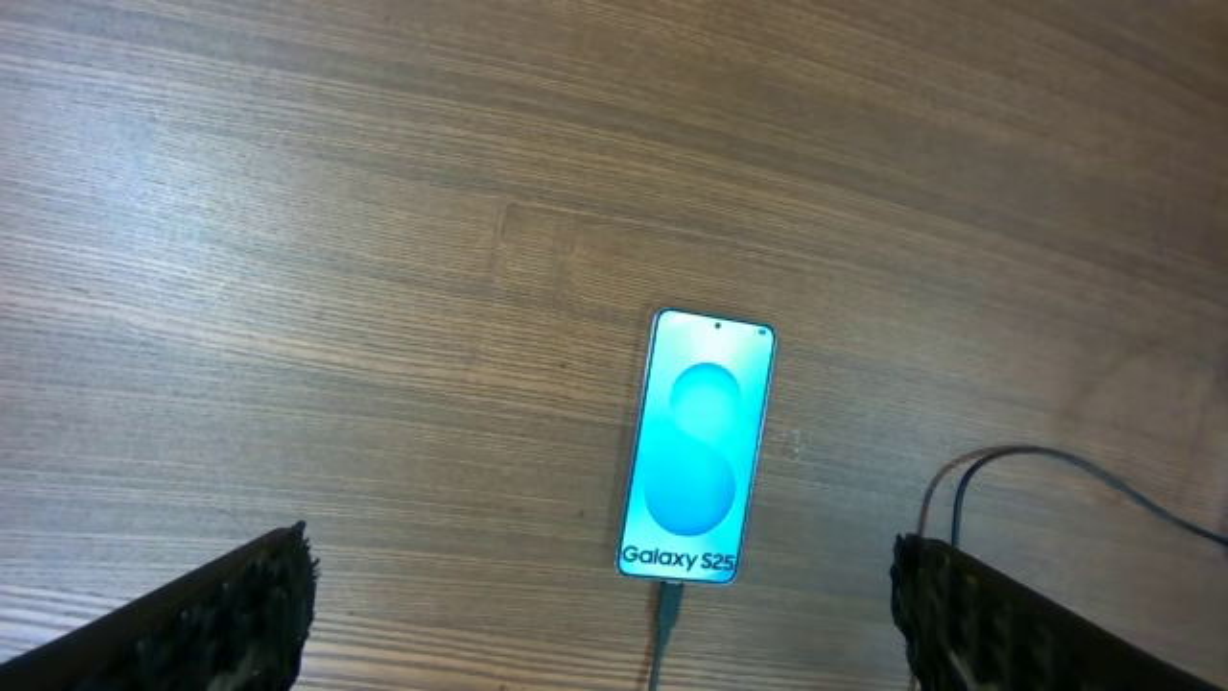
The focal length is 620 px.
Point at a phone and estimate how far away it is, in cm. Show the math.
Pixel: (710, 352)
Opposite edges: (676, 581), (717, 317)
Apparent size = sqrt((717 - 676)**2 + (581 - 317)**2) = 267 px
Physical size ~ 14.6 cm
Depth = focal length * physical size / apparent size = 620 * 14.6 / 267 = 33.9 cm
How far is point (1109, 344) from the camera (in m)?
0.405
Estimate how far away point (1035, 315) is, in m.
0.392
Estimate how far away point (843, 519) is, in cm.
36.8
